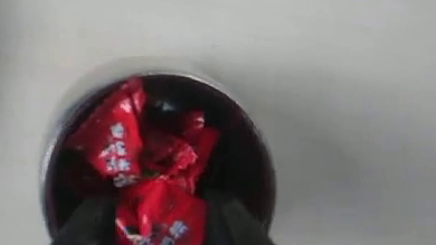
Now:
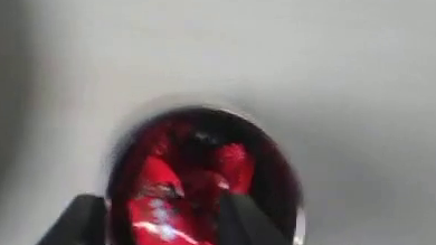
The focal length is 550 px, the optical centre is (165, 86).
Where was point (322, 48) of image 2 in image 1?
[298, 14]
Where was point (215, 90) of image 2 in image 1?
[179, 55]
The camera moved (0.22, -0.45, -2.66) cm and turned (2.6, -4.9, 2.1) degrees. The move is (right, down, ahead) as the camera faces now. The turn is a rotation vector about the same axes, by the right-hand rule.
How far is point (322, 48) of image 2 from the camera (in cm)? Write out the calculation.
Match in image 1: (298, 14)
Lens distortion: small
Corrected for the turn = (298, 14) rotated by (-2.6, 4.9, -2.1) degrees = (346, 32)
Disparity in x = 346 - 322 = 24 px
Pixels from centre = 346 - 165 = 181 px
Depth = (focal length * move right - pixels from centre * move ahead) / disparity = (550 * 0.22 - 181 * (-2.66)) / 24 = (121 - (-481.46)) / 24 = 602.46 / 24 = 25.1 cm
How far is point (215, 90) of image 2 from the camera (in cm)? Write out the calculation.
Match in image 1: (179, 55)
Lens distortion: small
Corrected for the turn = (179, 55) rotated by (-2.6, 4.9, -2.1) degrees = (226, 79)
Disparity in x = 226 - 215 = 11 px
Pixels from centre = 226 - 165 = 61 px
Depth = (focal length * move right - pixels from centre * move ahead) / disparity = (550 * 0.22 - 61 * (-2.66)) / 11 = (121 - (-162.26)) / 11 = 283.26 / 11 = 25.8 cm
